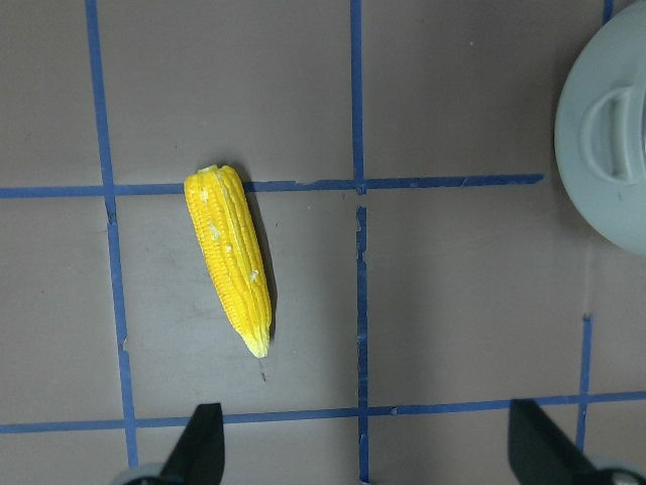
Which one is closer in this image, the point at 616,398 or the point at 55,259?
the point at 55,259

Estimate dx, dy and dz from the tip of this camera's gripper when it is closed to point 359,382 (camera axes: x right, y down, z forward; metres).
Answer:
(0.022, 0.089, 0.329)

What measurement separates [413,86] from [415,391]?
310 mm

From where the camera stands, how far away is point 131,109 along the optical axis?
431mm

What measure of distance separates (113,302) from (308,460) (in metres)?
0.261

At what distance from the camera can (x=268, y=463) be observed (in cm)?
49.8

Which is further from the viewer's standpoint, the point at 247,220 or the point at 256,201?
the point at 256,201

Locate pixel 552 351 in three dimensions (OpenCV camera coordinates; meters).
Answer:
(0.239, 0.116, 0.495)

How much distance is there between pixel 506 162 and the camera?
0.459 metres

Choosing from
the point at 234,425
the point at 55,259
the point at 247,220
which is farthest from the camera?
the point at 234,425

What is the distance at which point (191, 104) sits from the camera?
43.4 centimetres

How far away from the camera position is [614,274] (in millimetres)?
485

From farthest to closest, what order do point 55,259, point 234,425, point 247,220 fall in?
1. point 234,425
2. point 55,259
3. point 247,220

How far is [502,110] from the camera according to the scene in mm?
451

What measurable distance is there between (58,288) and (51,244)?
1.73 inches

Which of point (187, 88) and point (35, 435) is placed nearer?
point (187, 88)

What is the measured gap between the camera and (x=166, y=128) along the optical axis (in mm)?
436

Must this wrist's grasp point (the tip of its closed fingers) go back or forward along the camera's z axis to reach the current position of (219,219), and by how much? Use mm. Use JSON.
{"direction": "forward", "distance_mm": 243}

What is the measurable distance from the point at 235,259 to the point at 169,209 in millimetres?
92

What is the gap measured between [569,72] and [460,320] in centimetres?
25.9

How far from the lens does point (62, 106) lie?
427 mm

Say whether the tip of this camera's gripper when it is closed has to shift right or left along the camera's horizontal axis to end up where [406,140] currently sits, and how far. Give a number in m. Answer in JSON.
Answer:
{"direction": "right", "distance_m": 0.064}

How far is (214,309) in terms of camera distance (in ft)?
1.535

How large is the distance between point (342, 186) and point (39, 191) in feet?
0.938

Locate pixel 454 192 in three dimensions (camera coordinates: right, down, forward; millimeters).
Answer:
(126, -49, 461)

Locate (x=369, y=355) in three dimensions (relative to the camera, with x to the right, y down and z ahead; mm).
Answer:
(44, 118, 485)

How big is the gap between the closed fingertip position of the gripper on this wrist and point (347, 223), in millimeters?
310
